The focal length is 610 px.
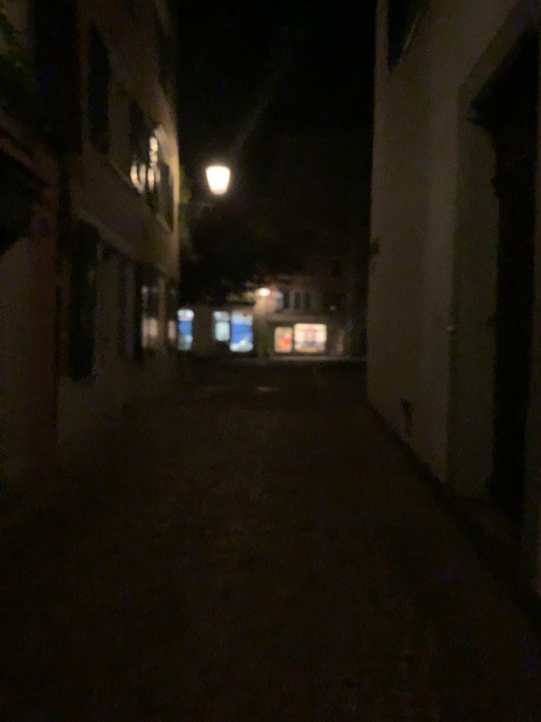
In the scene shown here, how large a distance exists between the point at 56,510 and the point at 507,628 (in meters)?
3.12

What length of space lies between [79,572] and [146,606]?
58cm

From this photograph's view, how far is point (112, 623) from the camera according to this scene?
2.97 metres

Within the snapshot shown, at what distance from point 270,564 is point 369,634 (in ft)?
3.00

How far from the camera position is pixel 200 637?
2.88 meters

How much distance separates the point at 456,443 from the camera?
178 inches

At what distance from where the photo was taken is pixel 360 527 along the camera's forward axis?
167 inches

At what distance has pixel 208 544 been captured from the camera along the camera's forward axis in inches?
156

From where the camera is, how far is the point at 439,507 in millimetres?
4656

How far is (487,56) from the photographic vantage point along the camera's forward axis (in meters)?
3.91

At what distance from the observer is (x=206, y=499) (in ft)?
15.9

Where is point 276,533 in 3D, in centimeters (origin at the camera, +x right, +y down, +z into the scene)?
(5, 123, 416)

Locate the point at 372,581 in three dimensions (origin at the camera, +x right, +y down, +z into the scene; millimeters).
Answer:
(580, 1287, 3443)

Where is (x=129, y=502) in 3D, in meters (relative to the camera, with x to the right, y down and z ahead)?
(-1.09, 1.16, 4.73)

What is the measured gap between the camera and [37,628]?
9.51ft
